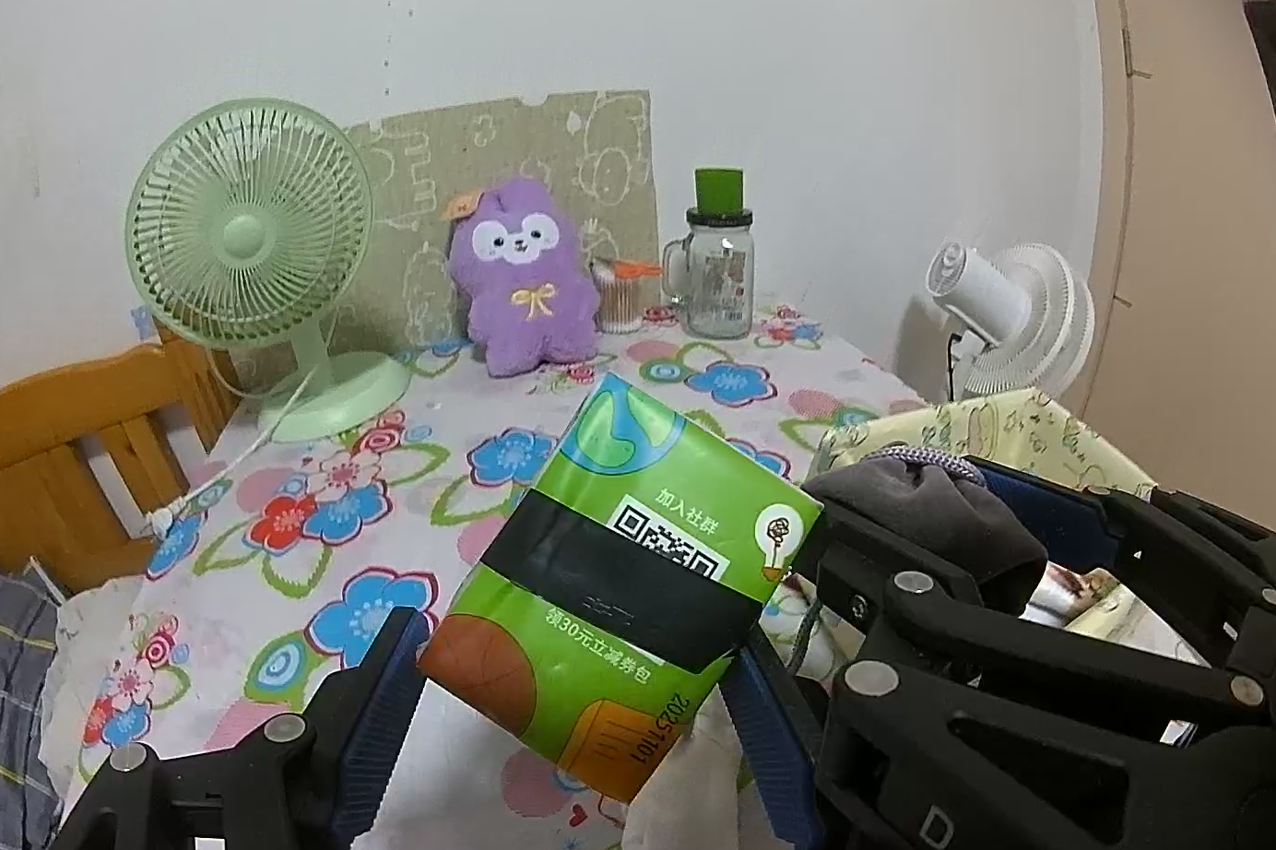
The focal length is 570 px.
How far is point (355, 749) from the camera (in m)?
0.072
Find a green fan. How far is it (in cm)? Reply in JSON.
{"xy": [253, 207], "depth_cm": 35.2}
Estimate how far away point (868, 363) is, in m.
0.534
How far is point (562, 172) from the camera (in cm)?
60.4
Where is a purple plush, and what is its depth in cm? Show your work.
Pixel: (519, 265)
Edge pixels: (468, 294), (581, 258)
Apparent span = sqrt((581 - 468)^2 + (294 - 258)^2) = 119 px
Real span ≈ 12.4 cm
Distance = focal length * real span / apparent span = 570 * 12.4 / 119 = 59.4 cm
